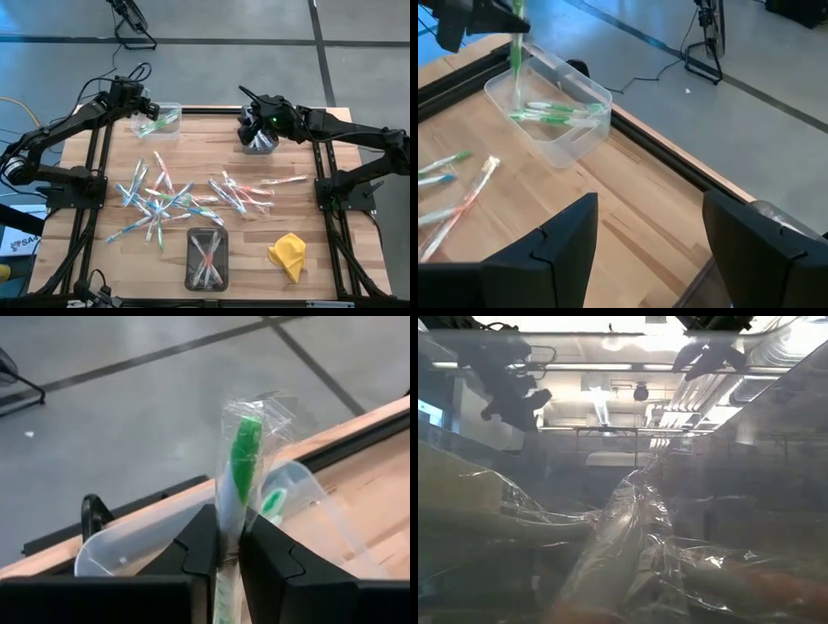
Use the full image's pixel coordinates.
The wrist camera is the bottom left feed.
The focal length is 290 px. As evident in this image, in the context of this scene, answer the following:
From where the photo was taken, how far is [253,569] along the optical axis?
0.08 meters

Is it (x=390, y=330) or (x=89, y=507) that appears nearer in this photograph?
(x=89, y=507)

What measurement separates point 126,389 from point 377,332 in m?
1.71

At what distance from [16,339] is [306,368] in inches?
71.23

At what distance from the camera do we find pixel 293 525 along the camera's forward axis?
29.7 cm

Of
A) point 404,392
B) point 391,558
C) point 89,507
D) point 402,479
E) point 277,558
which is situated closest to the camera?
point 277,558

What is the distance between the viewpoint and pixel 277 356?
69.60 inches

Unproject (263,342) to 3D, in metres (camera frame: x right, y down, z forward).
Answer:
(0.371, -0.819, 1.836)

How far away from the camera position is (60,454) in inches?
52.86

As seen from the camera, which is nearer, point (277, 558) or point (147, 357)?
point (277, 558)

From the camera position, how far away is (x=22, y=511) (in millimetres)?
1191

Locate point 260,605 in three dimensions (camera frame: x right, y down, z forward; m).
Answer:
(0.015, 0.037, 0.076)

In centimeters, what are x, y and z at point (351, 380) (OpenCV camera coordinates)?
(86.2, -52.4, 168.4)

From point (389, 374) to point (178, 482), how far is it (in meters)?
1.45

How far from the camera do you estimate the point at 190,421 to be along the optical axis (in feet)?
4.84

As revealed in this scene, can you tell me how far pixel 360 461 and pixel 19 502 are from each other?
1.33m

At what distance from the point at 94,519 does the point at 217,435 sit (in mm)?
1213

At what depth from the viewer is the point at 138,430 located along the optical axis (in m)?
1.43

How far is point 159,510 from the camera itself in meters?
0.26

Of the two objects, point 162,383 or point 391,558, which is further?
point 162,383

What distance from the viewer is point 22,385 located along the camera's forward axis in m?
1.53

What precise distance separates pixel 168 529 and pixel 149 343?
5.801ft

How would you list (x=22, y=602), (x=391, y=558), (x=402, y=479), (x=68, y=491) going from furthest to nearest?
(x=68, y=491) → (x=402, y=479) → (x=391, y=558) → (x=22, y=602)
